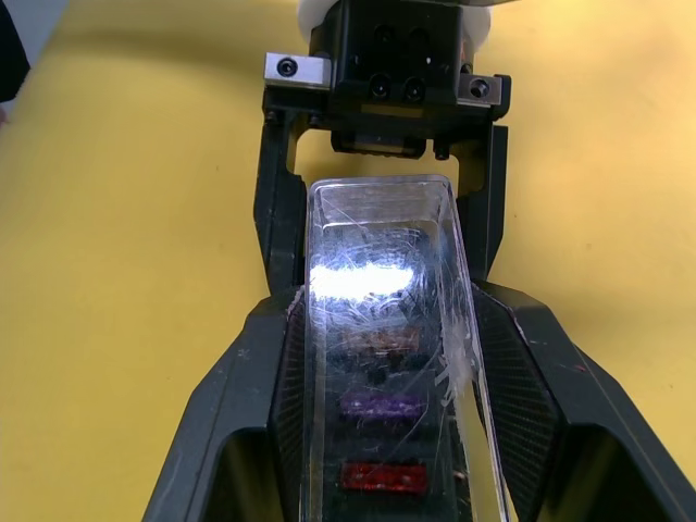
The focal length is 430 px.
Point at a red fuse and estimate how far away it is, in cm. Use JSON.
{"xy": [382, 474], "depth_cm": 7.8}
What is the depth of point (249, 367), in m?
0.065
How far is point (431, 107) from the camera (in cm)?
11.7
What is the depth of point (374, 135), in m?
0.147
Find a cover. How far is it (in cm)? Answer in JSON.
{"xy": [380, 326], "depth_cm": 9.2}
